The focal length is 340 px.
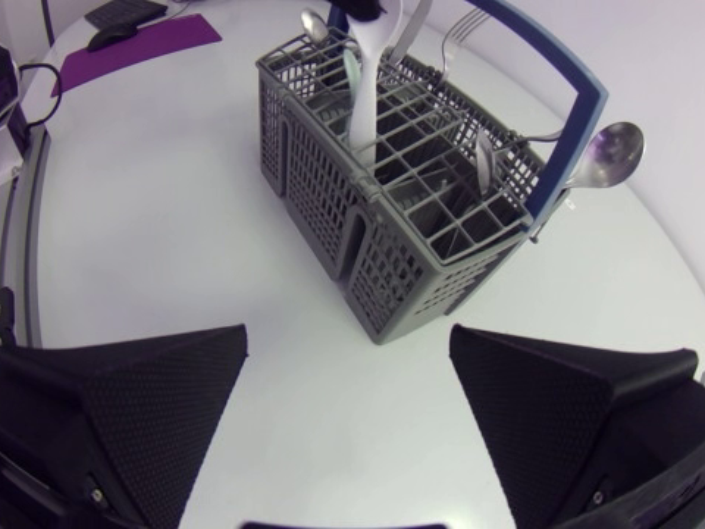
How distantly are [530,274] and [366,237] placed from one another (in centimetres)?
21.7

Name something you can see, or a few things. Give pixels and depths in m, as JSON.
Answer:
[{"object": "pale cutlery handle", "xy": [363, 91], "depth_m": 0.156}]

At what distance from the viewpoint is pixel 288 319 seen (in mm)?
244

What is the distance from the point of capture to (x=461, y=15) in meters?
0.637

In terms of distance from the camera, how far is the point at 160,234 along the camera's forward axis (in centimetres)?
26.0

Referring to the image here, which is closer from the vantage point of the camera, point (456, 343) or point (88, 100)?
point (456, 343)

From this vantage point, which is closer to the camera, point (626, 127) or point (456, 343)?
point (456, 343)

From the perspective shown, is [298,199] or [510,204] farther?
[298,199]

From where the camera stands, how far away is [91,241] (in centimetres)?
24.1

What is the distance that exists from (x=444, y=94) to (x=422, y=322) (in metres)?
0.193

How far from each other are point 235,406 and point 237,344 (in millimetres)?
136

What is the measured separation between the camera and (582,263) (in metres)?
0.335

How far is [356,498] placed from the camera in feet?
0.598

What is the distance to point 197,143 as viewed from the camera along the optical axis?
1.075 feet

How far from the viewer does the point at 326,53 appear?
0.221m

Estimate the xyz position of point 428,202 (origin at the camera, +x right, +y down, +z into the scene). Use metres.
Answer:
(0.039, -0.032, 0.167)

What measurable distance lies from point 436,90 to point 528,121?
364 mm

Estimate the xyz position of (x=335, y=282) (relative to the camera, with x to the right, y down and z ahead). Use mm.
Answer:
(-13, 14, 262)
